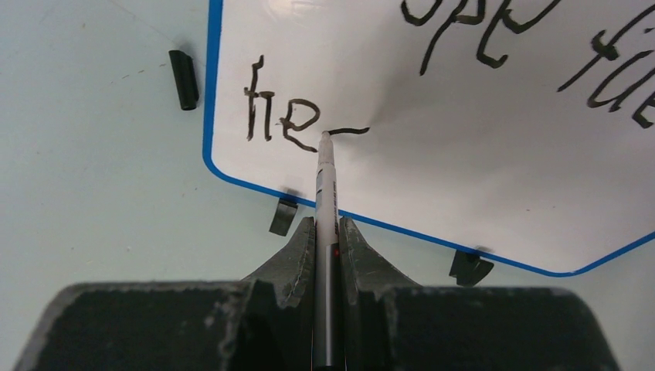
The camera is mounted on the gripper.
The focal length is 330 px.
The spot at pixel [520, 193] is 73 millimetres above the table.
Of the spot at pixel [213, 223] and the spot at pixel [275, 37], the spot at pixel [213, 223] is lower.
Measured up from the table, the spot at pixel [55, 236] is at 0 millimetres.
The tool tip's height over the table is 111 millimetres.
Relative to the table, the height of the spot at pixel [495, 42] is 129 millimetres.
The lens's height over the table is 259 millimetres.
